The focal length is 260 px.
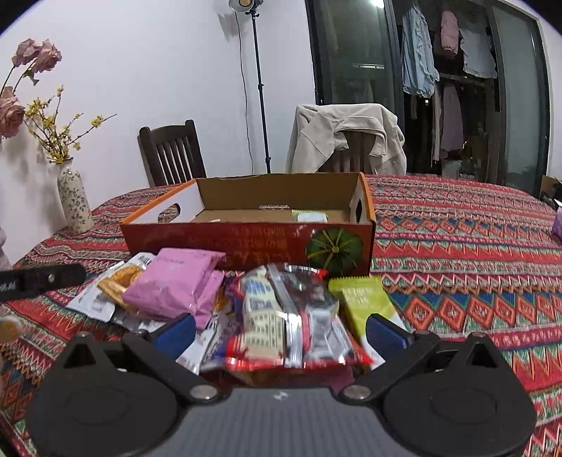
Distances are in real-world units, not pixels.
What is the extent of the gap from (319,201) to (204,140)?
3.683ft

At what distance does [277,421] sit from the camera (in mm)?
47

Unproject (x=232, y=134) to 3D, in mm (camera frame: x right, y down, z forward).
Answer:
(-327, -792, 1595)

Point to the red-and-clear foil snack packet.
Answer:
(299, 327)

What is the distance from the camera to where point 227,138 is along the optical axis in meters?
1.542

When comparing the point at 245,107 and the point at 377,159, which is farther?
the point at 245,107

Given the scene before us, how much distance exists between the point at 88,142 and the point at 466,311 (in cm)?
99.7

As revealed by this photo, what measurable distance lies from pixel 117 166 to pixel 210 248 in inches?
29.69

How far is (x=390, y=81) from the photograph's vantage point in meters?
1.581

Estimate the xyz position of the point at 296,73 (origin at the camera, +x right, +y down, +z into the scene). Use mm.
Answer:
(111, -1327, 1594)

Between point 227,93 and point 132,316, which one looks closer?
point 132,316

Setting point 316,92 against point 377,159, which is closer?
point 377,159

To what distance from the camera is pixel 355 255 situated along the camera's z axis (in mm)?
259

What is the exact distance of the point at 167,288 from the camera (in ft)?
0.688

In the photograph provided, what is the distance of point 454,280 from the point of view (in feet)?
0.839

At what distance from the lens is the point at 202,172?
125.0cm

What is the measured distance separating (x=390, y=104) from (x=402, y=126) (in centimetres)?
20.7

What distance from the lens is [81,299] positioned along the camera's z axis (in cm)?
21.7
